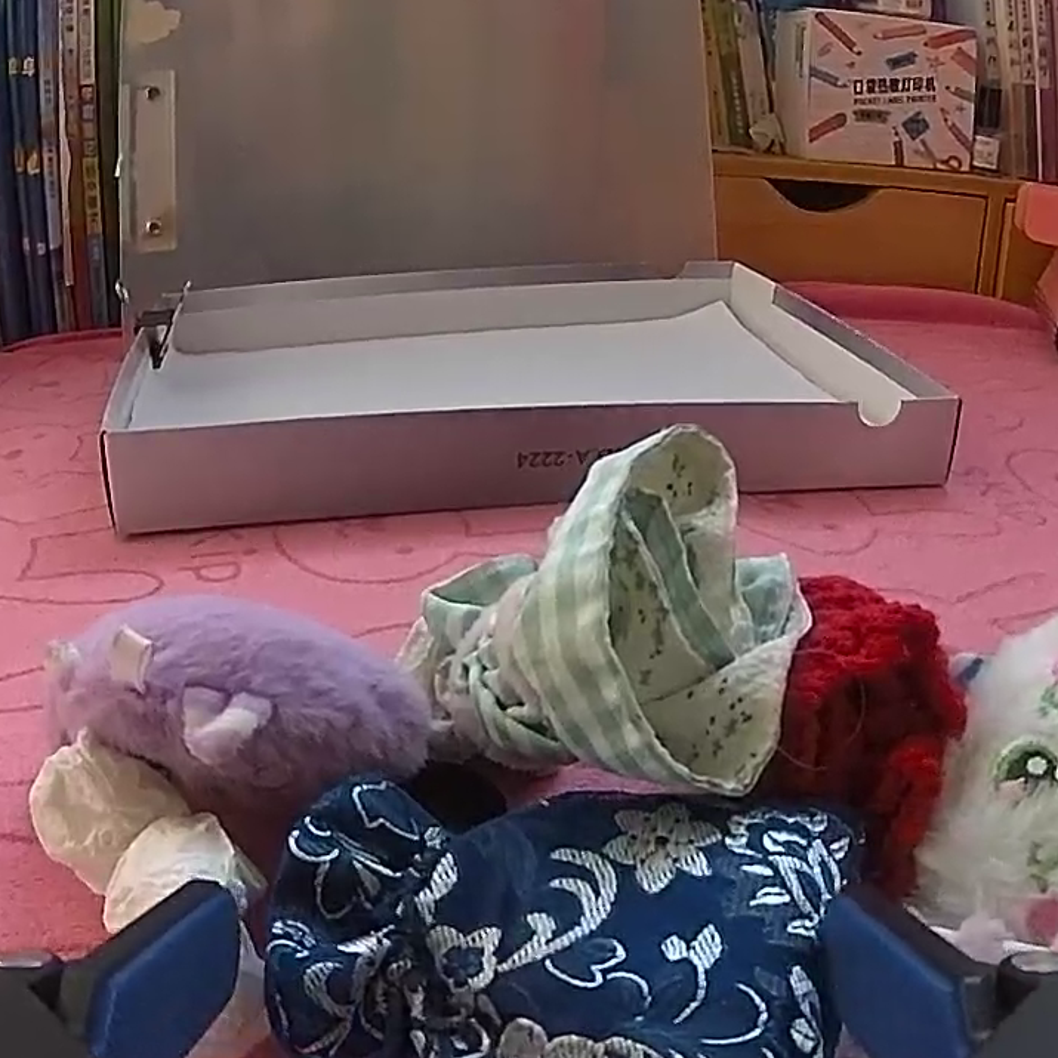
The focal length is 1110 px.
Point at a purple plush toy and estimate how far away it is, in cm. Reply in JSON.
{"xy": [241, 697], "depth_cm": 18.2}
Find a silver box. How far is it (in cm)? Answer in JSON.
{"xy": [497, 344], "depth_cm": 52.8}
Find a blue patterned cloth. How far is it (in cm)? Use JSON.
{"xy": [595, 971], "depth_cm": 14.5}
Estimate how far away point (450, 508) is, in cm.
35.6
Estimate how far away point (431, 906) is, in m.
0.157
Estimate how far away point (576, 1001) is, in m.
0.142
